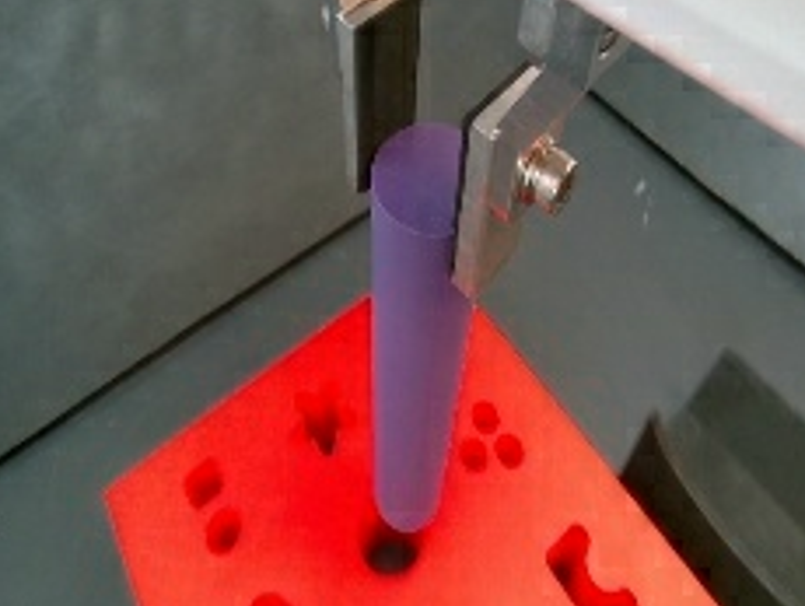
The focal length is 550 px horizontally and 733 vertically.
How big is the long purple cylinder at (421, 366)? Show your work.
Actual span: about 14.7 cm
Edge pixels: (421, 127), (421, 527)
Span in the image = 527 - 127 = 400 px
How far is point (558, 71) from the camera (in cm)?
11.0
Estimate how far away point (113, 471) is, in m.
0.358
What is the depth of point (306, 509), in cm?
29.2
